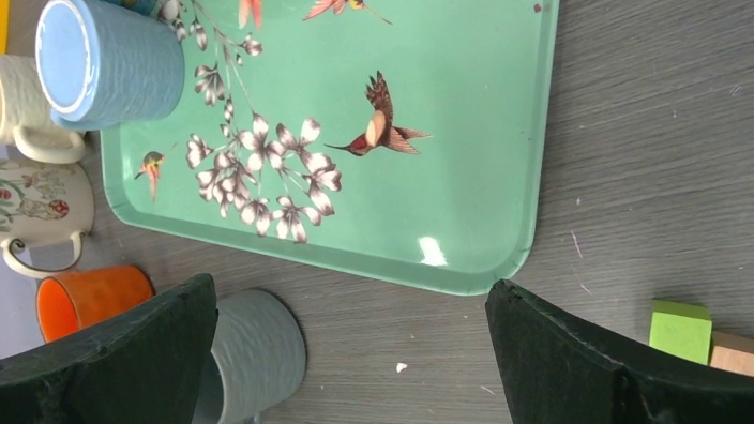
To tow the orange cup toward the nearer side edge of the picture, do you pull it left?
Yes.
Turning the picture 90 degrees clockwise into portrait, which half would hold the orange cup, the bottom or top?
Top.
